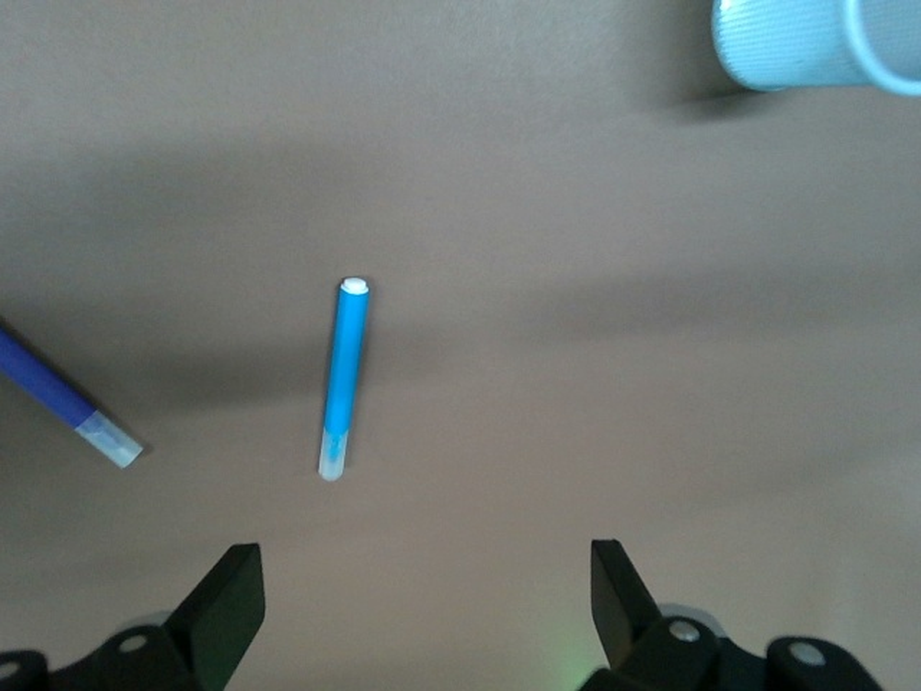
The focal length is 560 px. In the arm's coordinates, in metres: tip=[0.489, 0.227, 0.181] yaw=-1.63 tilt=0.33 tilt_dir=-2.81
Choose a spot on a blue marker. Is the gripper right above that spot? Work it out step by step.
Blue marker: pixel (343, 377)
Going straight down, the gripper lands at: (400, 321)
Error right in the picture ≈ -0.035 m
Error up in the picture ≈ -0.027 m
Picture right, in the arm's axes = (cos(yaw), sin(yaw)) = (cos(-1.63), sin(-1.63)) = (-0.059, -0.998)
Picture up, in the arm's axes = (-sin(yaw), cos(yaw)) = (0.998, -0.059)
Move = error right × picture right + error up × picture up = -0.035 × (-0.059, -0.998) + (-0.027) × (0.998, -0.059) = (-0.025, 0.037) m
New position = tip + move = (0.489, 0.227) + (-0.025, 0.037) = (0.464, 0.264) m
Distance to move = √((-0.025)² + 0.037²) = 0.045 m
Lined up (within 0.02 m)? 0.045 ≥ 0.02, so no
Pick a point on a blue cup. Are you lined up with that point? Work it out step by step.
Blue cup: pixel (813, 41)
Going straight down, the gripper lands at: (400, 321)
Error right in the picture ≈ 0.175 m
Error up in the picture ≈ 0.142 m
Picture right, in the arm's axes = (cos(yaw), sin(yaw)) = (cos(-1.63), sin(-1.63)) = (-0.059, -0.998)
Picture up, in the arm's axes = (-sin(yaw), cos(yaw)) = (0.998, -0.059)
Move = error right × picture right + error up × picture up = 0.175 × (-0.059, -0.998) + 0.142 × (0.998, -0.059) = (0.131, -0.183) m
New position = tip + move = (0.489, 0.227) + (0.131, -0.183) = (0.620, 0.044) m
Distance to move = √(0.131² + (-0.183)²) = 0.225 m
Lined up (within 0.02 m)? 0.225 ≥ 0.02, so no
